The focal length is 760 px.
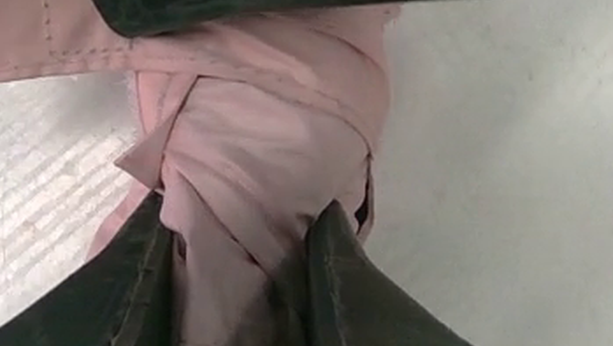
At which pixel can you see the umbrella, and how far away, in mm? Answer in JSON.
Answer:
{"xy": [266, 113], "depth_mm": 127}

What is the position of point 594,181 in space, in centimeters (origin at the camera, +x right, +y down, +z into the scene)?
(7.2, 0.2, 19.2)

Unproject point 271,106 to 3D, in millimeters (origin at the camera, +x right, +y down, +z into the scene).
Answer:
(-6, -11, 127)

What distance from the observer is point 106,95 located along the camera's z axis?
0.178m

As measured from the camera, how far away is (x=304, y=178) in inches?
5.06

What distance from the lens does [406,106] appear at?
0.187m

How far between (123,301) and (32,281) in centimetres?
9.2

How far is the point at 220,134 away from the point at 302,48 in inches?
0.81

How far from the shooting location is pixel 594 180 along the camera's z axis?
0.192m

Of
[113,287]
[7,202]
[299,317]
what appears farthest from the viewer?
[7,202]

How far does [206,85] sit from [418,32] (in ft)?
0.256

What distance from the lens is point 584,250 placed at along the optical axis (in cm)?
19.1

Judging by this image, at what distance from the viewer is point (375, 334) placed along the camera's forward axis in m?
0.082

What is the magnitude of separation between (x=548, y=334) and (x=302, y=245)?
8.9cm

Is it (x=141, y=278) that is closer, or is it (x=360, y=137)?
(x=141, y=278)

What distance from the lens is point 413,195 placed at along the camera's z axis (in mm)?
186

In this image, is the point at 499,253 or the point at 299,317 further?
the point at 499,253

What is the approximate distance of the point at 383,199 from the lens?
0.185 meters
